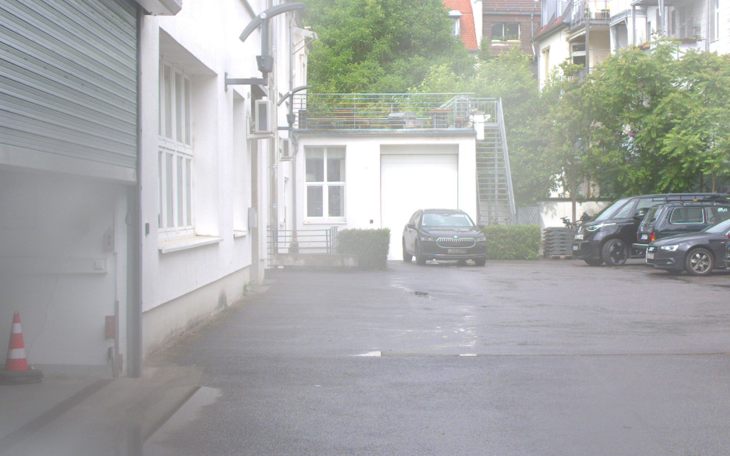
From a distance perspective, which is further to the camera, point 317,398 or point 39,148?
point 317,398

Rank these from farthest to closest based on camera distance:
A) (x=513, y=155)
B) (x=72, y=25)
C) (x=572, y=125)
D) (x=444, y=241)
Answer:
(x=513, y=155), (x=572, y=125), (x=444, y=241), (x=72, y=25)

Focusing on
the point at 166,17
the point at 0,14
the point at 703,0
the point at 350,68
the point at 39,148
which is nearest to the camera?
the point at 0,14

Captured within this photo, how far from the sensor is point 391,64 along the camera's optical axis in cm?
7085

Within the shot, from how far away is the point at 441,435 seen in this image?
891cm

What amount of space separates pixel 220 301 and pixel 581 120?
106ft

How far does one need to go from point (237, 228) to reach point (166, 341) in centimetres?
572

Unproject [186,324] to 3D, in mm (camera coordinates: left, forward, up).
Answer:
(1889, 13978, -1013)

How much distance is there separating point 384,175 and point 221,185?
77.9ft

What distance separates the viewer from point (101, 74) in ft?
31.9

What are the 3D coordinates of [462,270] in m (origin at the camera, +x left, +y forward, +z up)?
(-2.29, 30.88, -0.98)

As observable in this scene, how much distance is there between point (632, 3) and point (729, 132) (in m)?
20.8

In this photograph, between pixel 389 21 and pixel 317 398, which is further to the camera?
pixel 389 21

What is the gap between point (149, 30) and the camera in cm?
1159

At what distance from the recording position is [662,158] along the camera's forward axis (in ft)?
155

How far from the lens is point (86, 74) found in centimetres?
917

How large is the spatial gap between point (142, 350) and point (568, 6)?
63.3 meters

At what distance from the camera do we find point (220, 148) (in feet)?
56.9

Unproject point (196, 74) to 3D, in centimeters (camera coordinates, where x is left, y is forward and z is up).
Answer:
(214, 1669, 192)

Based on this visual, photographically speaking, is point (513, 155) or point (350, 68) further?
point (350, 68)

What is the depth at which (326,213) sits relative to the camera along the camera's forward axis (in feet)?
136

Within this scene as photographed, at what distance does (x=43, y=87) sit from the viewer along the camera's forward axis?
26.4 ft

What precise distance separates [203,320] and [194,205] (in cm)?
187
